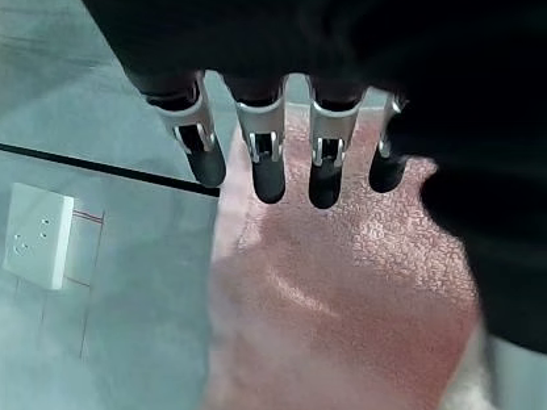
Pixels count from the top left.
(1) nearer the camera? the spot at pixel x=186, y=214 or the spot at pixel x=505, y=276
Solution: the spot at pixel x=505, y=276
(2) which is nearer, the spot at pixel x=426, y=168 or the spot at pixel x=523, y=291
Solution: the spot at pixel x=523, y=291
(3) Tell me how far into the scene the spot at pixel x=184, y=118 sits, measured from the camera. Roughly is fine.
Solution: 14 cm
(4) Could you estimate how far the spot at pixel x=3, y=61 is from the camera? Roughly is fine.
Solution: 44 cm
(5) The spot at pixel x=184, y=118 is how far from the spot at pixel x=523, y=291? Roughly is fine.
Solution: 11 cm
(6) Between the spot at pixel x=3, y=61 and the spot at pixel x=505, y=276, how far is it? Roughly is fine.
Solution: 50 cm
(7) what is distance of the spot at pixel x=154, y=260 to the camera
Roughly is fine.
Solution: 31 cm
